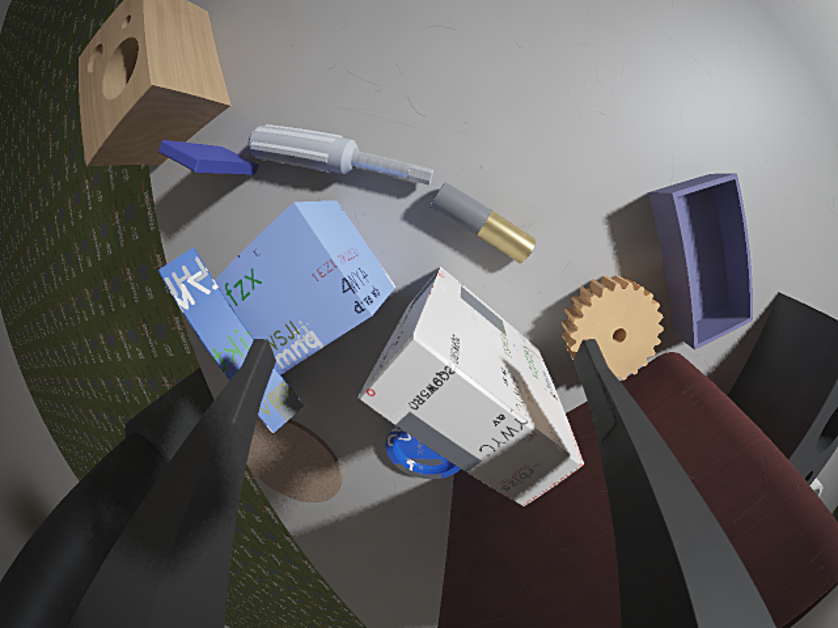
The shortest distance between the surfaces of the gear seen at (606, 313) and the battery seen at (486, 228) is 3.4 centimeters.
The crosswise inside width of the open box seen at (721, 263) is 4.3 centimeters.
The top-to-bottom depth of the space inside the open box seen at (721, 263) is 2.2 centimeters.
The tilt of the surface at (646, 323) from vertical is 90 deg.
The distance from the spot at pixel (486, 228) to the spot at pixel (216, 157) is 13.4 centimeters.
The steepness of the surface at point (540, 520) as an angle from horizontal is 90 deg.
